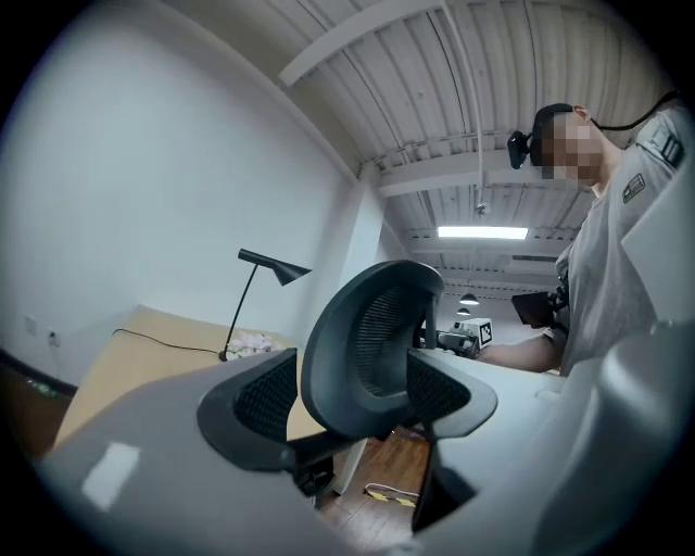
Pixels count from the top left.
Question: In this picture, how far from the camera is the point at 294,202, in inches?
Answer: Along the camera's viewing axis, the point at 294,202 is 50.1 inches out.

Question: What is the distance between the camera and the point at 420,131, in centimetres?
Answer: From the viewpoint of this photo, the point at 420,131 is 127.5 centimetres away.

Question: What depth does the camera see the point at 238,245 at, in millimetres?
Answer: The z-distance from the camera to the point at 238,245 is 958 millimetres.

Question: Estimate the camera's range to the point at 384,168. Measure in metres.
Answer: Along the camera's viewing axis, the point at 384,168 is 1.884 metres out.

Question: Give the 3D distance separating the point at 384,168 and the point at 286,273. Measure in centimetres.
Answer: Going straight from the point at 384,168 to the point at 286,273 covers 197.8 centimetres.

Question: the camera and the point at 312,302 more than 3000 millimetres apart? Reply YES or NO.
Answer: NO

